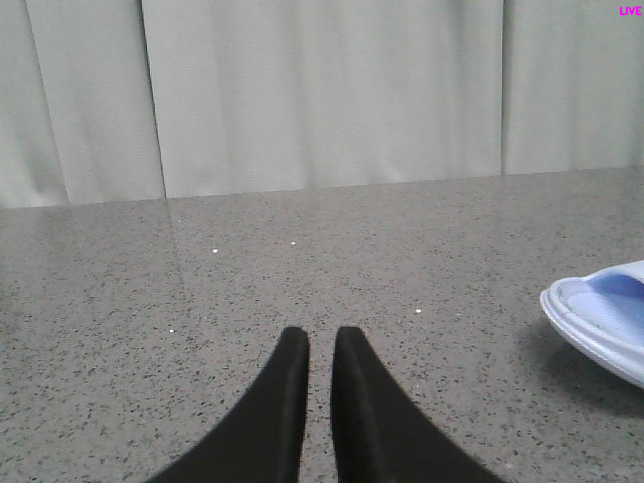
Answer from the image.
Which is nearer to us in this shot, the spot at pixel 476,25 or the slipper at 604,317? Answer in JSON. {"result": "slipper at 604,317"}
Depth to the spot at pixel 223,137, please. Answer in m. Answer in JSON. {"result_m": 0.595}
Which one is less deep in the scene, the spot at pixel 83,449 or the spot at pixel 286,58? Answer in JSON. {"result": "spot at pixel 83,449"}
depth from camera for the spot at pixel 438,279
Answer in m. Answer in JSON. {"result_m": 0.377}
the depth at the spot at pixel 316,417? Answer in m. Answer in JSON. {"result_m": 0.246}
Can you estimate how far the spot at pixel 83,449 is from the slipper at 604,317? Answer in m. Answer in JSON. {"result_m": 0.268}
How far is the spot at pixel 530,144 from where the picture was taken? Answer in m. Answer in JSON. {"result_m": 0.638}
